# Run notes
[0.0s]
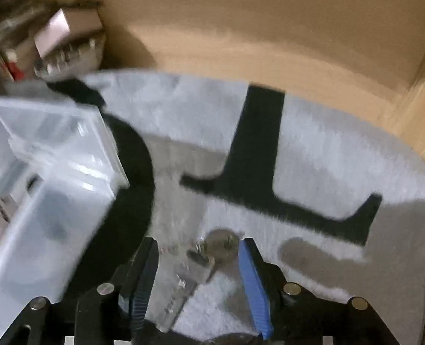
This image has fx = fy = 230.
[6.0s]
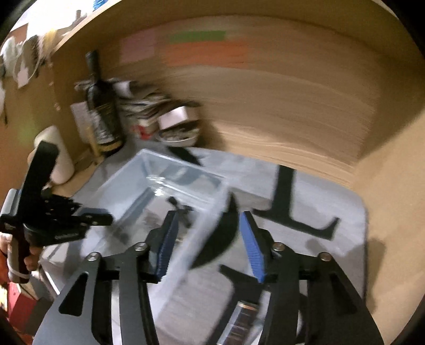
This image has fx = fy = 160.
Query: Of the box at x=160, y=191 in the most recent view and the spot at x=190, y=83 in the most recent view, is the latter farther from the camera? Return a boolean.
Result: true
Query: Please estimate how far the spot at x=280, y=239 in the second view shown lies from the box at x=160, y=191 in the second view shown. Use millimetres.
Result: 228
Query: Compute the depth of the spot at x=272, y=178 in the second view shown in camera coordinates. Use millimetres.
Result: 320
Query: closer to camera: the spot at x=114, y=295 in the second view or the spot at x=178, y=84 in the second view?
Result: spot at x=114, y=295 in the second view
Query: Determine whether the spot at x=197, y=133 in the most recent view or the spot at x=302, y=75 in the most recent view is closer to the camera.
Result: spot at x=302, y=75 in the most recent view
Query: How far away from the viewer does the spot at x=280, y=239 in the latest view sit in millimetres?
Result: 225
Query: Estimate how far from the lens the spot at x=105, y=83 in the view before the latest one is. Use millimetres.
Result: 251
